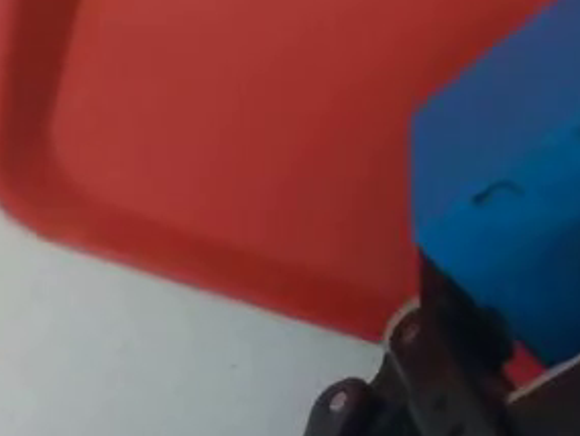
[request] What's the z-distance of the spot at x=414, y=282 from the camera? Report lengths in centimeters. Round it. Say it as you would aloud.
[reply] thirty-six centimetres
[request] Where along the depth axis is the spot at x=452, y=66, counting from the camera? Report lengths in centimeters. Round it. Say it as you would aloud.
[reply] thirty-three centimetres
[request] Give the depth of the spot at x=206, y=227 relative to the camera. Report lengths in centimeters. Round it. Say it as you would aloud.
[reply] thirty-six centimetres
